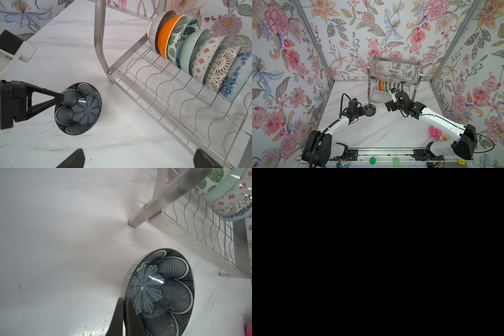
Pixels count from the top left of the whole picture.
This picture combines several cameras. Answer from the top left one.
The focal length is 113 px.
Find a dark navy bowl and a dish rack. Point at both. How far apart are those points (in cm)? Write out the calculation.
Dark navy bowl: at (78, 108), depth ≈ 29.7 cm
Dish rack: at (100, 38), depth ≈ 23.5 cm
Offset across the image ≈ 16.5 cm
Depth offset = 29.7 − 23.5 = 6.2 cm
Distance = √(offset across the image² + depth offset²) = √(16.5² + 6.2²) = 17.6 cm
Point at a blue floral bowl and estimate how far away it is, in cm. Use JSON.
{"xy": [237, 73], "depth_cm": 23.0}
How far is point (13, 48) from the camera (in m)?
0.193
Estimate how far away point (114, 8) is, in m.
0.564
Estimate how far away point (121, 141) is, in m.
0.299
